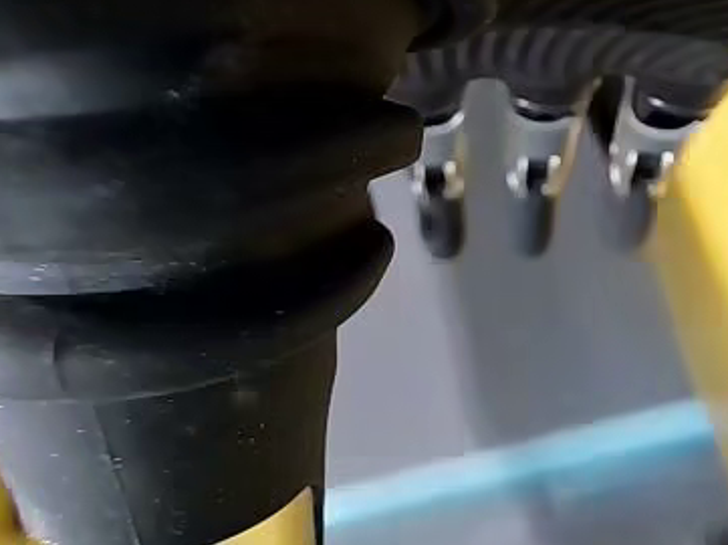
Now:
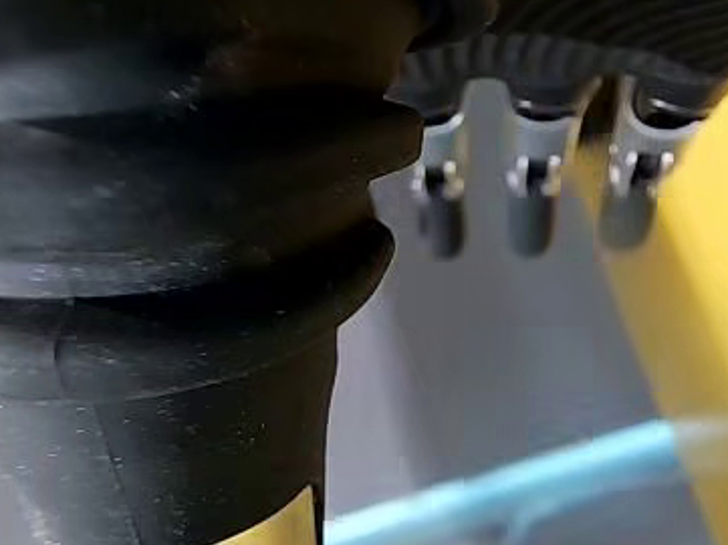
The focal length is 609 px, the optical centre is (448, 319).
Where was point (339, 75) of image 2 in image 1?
on the gripper
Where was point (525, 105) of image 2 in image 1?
on the gripper
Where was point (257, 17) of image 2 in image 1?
on the gripper
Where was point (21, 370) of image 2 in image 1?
on the gripper
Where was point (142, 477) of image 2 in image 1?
on the gripper
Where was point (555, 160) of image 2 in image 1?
on the gripper
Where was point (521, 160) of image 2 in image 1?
on the gripper
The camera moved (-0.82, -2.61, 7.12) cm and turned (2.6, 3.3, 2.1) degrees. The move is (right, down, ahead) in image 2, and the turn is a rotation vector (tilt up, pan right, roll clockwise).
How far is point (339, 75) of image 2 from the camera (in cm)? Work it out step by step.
Match in image 1: it moves with the camera, so can't triangulate
Depth ~ 6.2 cm
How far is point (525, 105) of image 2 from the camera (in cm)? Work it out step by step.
Match in image 1: it moves with the camera, so can't triangulate
Depth ~ 15.0 cm
